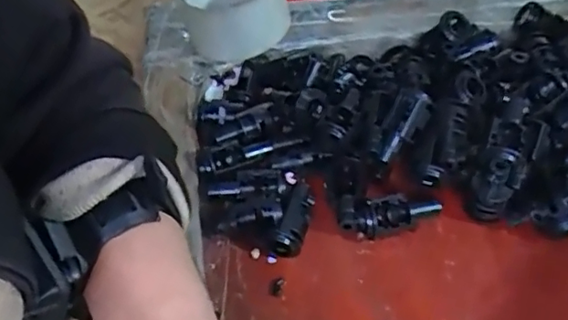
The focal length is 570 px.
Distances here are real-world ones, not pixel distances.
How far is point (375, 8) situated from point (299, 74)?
0.362 feet

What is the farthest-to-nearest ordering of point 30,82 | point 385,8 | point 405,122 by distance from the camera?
1. point 385,8
2. point 405,122
3. point 30,82

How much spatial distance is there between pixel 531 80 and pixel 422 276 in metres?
0.171

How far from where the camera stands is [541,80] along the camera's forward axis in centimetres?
41.6

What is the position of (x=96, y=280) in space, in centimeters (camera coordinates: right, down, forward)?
(-8.9, 5.7, 27.1)

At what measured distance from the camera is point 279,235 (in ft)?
1.163

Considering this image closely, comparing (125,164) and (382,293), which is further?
(382,293)

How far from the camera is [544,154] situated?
383 mm

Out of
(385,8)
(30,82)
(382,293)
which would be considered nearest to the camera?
(30,82)

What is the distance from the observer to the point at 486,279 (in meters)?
0.362

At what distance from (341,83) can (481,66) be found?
112 millimetres

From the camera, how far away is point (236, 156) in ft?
1.365

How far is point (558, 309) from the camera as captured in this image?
13.53 inches

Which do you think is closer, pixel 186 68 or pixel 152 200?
pixel 152 200

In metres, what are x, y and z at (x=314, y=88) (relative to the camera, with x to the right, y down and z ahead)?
(0.022, -0.052, 0.415)

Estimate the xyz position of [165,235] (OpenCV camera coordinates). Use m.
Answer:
(-0.056, 0.036, 0.273)

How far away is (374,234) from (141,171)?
0.546 ft

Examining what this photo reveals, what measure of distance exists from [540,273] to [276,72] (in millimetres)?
250

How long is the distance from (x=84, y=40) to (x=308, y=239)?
18.5 centimetres

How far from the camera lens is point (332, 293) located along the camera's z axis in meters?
0.352

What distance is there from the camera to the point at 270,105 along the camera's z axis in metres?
0.431

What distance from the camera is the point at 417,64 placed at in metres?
0.441

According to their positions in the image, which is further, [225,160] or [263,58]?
[263,58]
